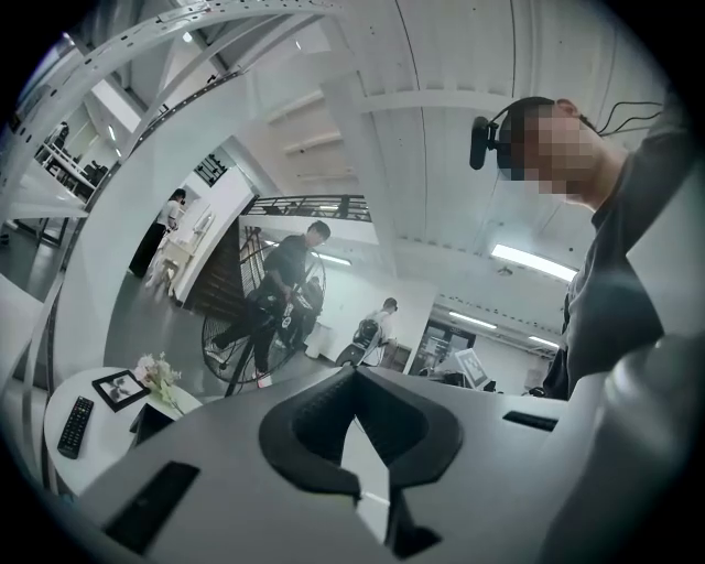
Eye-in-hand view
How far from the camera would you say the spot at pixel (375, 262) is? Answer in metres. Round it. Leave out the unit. 3.4
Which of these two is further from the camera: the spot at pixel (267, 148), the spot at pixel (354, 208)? spot at pixel (267, 148)
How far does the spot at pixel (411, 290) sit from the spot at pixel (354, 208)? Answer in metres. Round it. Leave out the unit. 2.1
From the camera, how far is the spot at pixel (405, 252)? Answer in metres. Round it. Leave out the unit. 2.8
